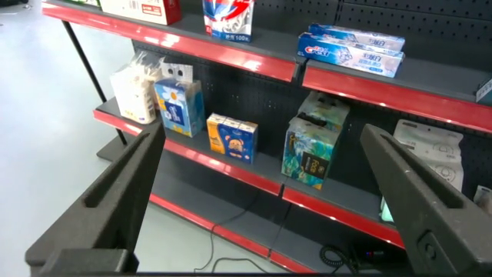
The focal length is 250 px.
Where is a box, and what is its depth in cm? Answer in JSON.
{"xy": [378, 39], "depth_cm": 52.4}
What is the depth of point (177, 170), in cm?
122.5
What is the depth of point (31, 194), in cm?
122.9
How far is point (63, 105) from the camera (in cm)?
172.5
